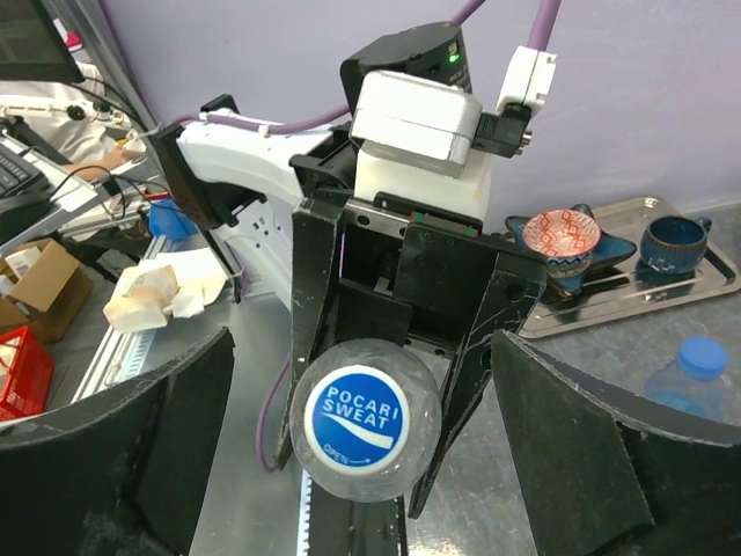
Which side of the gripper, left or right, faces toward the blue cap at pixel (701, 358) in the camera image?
right
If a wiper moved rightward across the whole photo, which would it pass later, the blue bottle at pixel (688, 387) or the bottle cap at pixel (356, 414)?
the blue bottle
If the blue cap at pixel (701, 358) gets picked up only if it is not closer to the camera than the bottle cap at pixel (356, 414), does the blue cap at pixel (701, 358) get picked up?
yes
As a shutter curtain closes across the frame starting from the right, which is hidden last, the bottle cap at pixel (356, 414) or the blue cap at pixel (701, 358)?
the bottle cap
